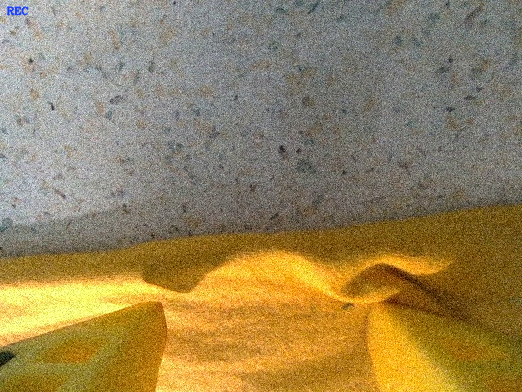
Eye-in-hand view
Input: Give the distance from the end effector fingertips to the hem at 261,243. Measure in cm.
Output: Roughly 2.4 centimetres
